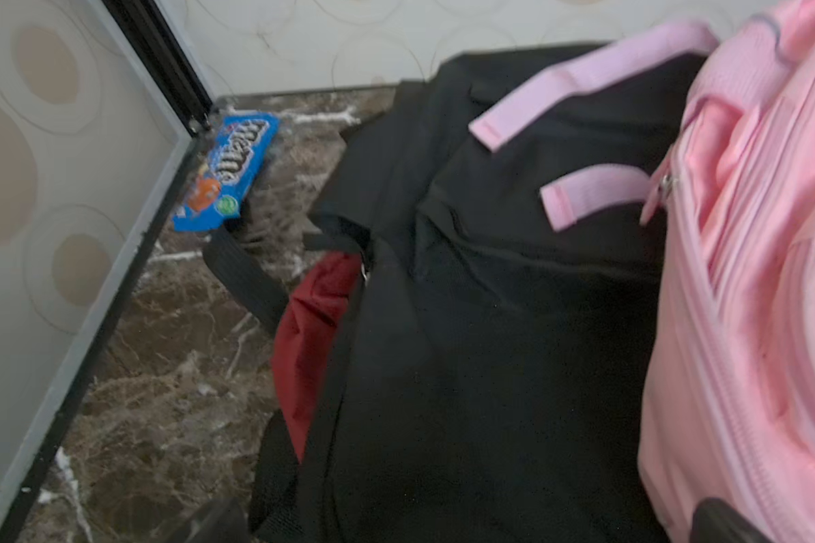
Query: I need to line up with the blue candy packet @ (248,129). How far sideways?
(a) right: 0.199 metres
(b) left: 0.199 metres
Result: b
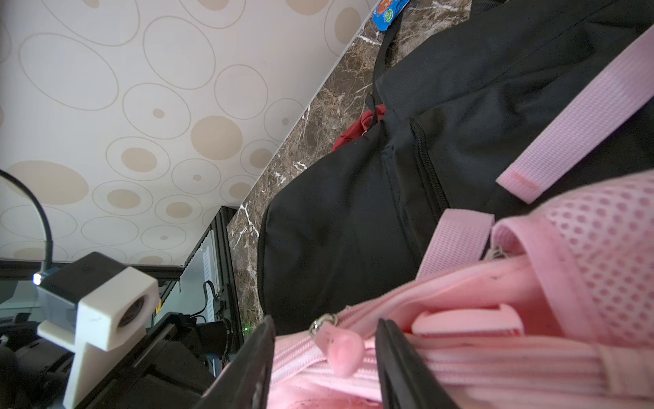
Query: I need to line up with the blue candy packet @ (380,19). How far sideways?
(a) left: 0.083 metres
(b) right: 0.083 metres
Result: b
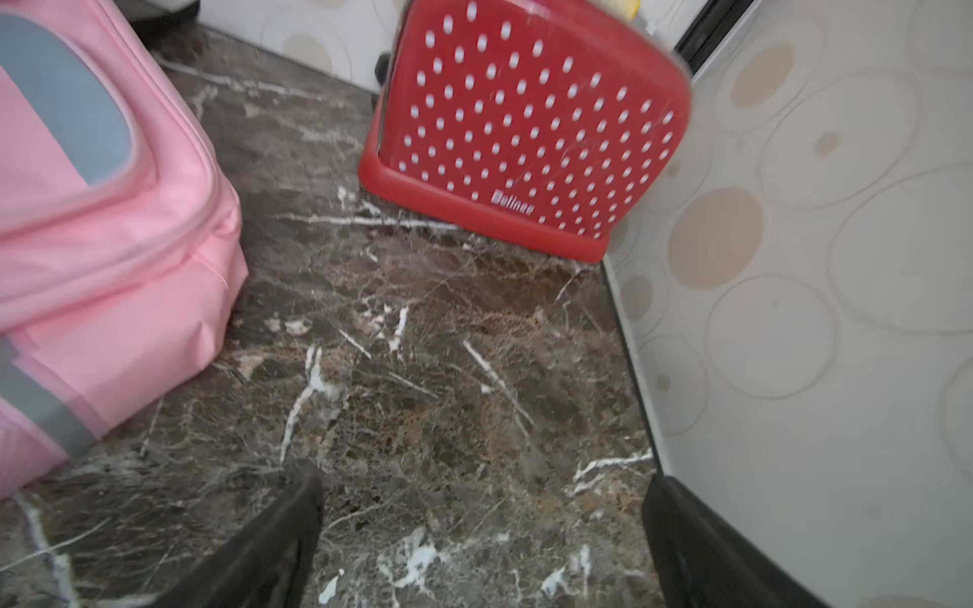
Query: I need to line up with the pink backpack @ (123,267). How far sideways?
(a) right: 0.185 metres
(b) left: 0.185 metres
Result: b
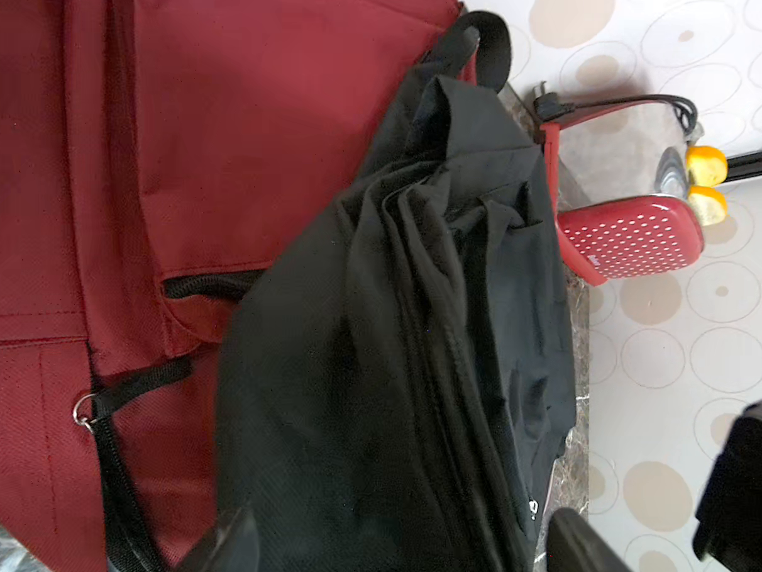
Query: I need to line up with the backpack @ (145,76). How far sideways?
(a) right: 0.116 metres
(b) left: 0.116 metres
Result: b
